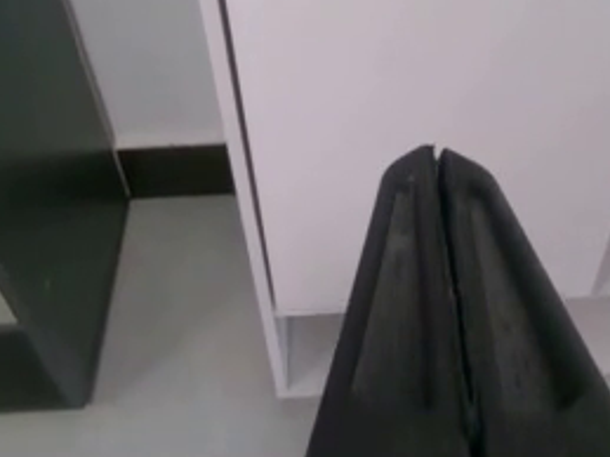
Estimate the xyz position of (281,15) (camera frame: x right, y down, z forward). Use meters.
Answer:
(-0.012, -0.115, 0.414)

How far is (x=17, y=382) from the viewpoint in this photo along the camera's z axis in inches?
26.95

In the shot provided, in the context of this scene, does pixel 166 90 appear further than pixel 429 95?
Yes

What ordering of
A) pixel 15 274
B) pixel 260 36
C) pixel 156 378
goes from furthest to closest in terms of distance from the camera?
1. pixel 156 378
2. pixel 15 274
3. pixel 260 36

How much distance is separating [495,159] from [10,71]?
36.5cm

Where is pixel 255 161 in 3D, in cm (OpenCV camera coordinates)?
(-3.1, -4.2, 49.1)

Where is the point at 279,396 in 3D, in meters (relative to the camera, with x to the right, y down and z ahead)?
(-0.023, 0.155, 0.721)

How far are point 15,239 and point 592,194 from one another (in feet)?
1.370

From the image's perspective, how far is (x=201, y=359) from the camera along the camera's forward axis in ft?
2.489

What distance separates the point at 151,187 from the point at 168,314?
17.5 centimetres

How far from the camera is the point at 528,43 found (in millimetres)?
432

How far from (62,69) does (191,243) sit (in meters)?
0.230

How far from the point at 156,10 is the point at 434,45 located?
390mm

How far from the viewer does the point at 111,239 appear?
0.813m

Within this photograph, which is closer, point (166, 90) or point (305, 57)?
point (305, 57)

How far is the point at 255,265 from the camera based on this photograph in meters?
0.573

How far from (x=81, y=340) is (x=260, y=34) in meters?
0.398

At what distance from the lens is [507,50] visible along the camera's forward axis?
435mm

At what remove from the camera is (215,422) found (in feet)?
2.359

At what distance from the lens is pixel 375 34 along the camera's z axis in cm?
42.5

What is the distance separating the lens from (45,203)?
65.0 centimetres

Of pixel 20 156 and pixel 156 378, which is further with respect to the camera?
pixel 156 378

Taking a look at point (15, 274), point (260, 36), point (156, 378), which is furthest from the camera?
point (156, 378)
